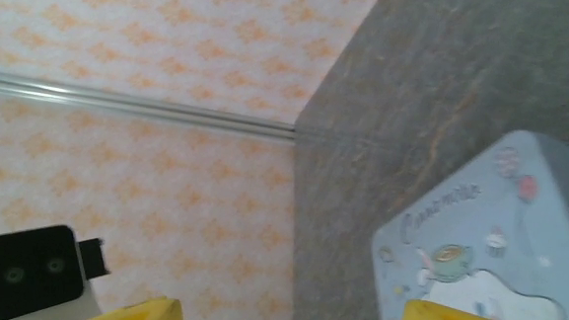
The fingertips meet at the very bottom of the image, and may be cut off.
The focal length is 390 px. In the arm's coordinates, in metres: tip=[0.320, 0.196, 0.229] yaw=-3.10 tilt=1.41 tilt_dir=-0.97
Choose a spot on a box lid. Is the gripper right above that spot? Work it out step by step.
Box lid: at (495, 255)
Where the gripper would land: right of the image
Offset right in the image ≈ -0.067 m
Offset up in the image ≈ 0.050 m
Image right, in the arm's axes = (cos(yaw), sin(yaw)) = (cos(-3.10), sin(-3.10)) = (-0.999, -0.042)
Image up, in the arm's axes = (-sin(yaw), cos(yaw)) = (0.042, -0.999)
Move = offset right × image right + offset up × image up = -0.067 × (-0.999, -0.042) + 0.050 × (0.042, -0.999) = (0.069, -0.047) m
Goal = tip + move = (0.320, 0.196) + (0.069, -0.047) = (0.389, 0.149) m
Length of the move = √(0.069² + (-0.047)²) = 0.083 m
Lined up (within 0.02 m)? 0.083 ≥ 0.02, so no
